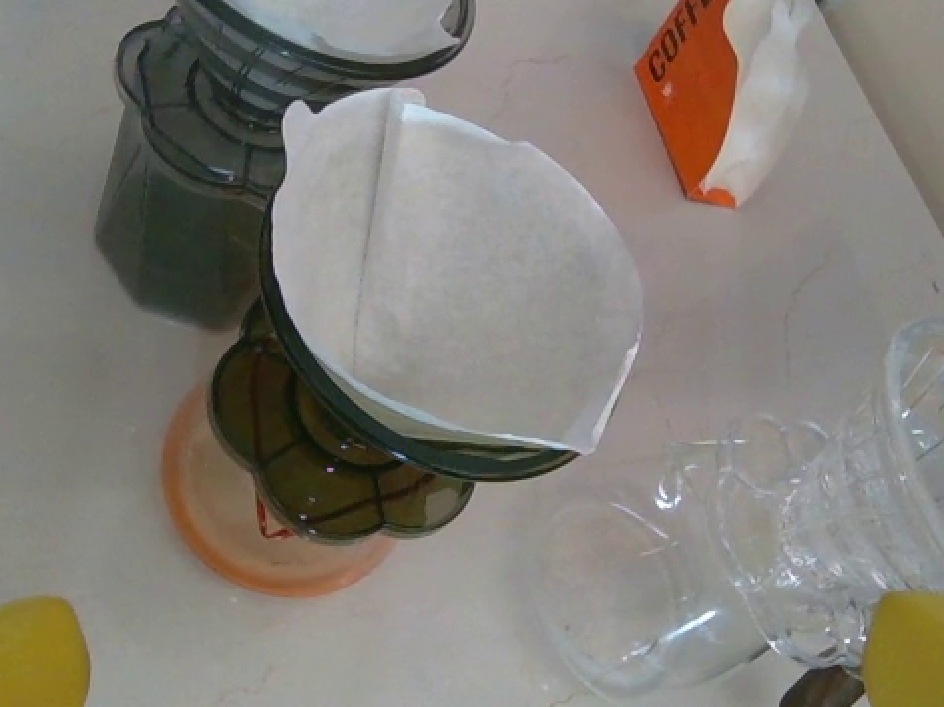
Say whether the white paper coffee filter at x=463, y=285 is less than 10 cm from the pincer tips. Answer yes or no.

No.

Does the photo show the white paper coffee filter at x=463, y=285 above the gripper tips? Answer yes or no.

Yes.

